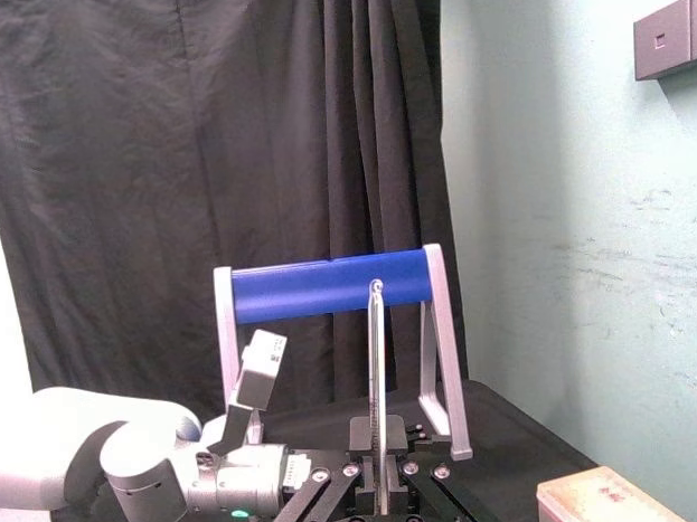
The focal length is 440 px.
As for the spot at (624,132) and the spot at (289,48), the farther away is the spot at (289,48).
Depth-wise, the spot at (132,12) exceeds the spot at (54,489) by 862 mm.
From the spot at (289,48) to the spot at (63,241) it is 875 mm.
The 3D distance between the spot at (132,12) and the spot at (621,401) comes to 1521 mm.
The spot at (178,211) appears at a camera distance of 1258 mm.
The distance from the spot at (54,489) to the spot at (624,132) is 910 mm.
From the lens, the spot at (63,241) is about 1316 mm away.
